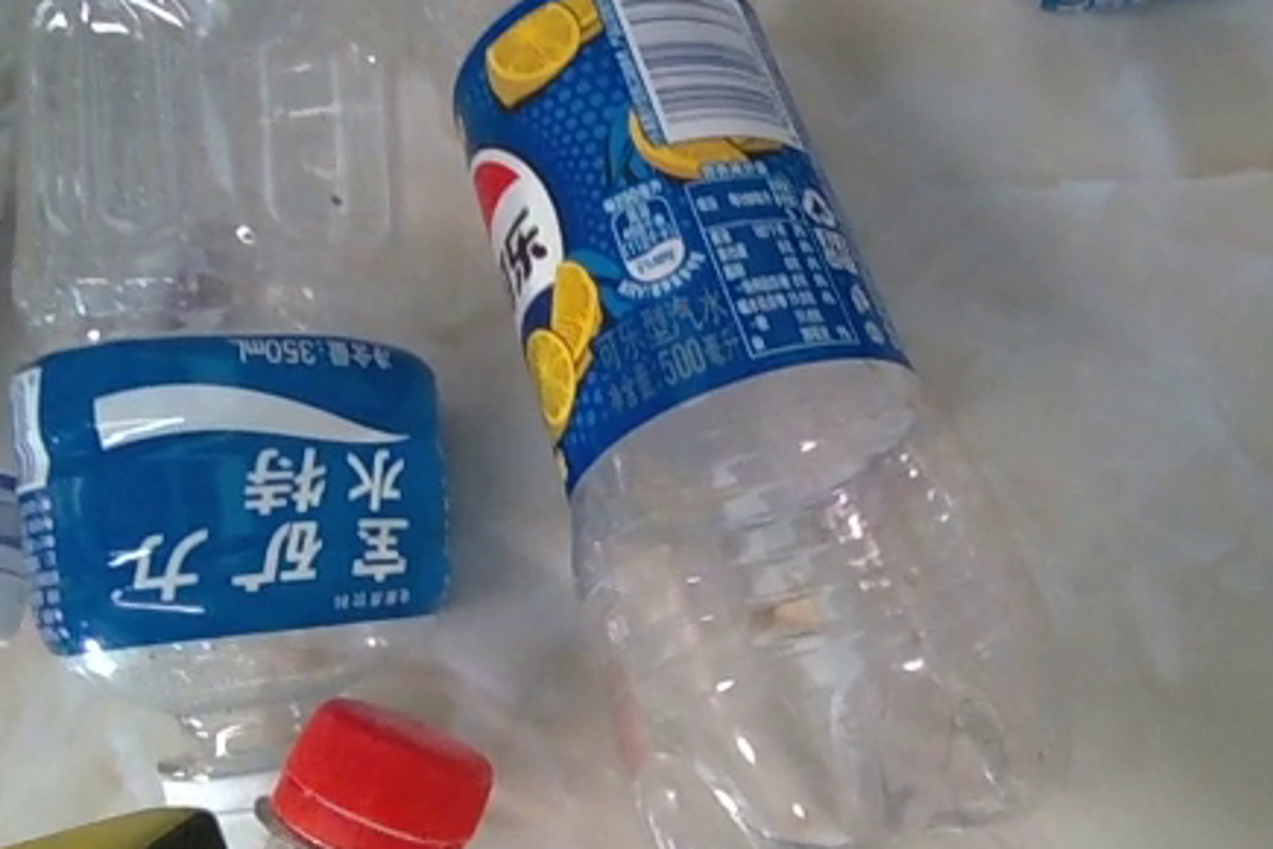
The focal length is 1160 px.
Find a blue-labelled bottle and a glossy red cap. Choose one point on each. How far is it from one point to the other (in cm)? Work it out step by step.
Blue-labelled bottle: pixel (697, 276), depth ≈ 15.8 cm
Glossy red cap: pixel (378, 780), depth ≈ 16.4 cm
Difference in the image plane ≈ 8.5 cm
Depth difference = 16.4 - 15.8 = 0.6 cm
Distance = sqrt(difference in the image plane^2 + depth difference^2) = sqrt(8.5^2 + 0.6^2) = 8.5 cm
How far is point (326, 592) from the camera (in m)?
0.177
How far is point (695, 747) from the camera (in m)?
0.150
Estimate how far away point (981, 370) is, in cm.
20.7
